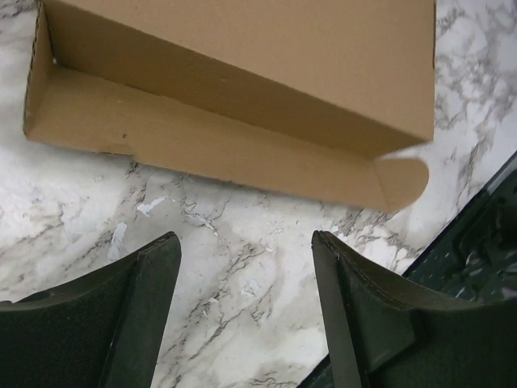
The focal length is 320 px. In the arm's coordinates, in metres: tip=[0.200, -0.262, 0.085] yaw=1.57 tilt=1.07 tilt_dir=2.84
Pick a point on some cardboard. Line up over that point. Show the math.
Cardboard: pixel (286, 96)
Going straight down, the gripper lands at: (197, 237)
Offset right in the picture ≈ 0.038 m
Offset up in the picture ≈ 0.086 m
Picture right, in the arm's axes = (cos(yaw), sin(yaw)) = (cos(1.57), sin(1.57)) = (0.001, 1.000)
Picture up, in the arm's axes = (-sin(yaw), cos(yaw)) = (-1.000, 0.001)
Move = offset right × picture right + offset up × picture up = 0.038 × (0.001, 1.000) + 0.086 × (-1.000, 0.001) = (-0.086, 0.038) m
New position = tip + move = (0.200, -0.262) + (-0.086, 0.038) = (0.114, -0.224) m
Distance to move = √((-0.086)² + 0.038²) = 0.094 m
Lined up to begin with (within 0.02 m)? 0.094 ≥ 0.02, so no
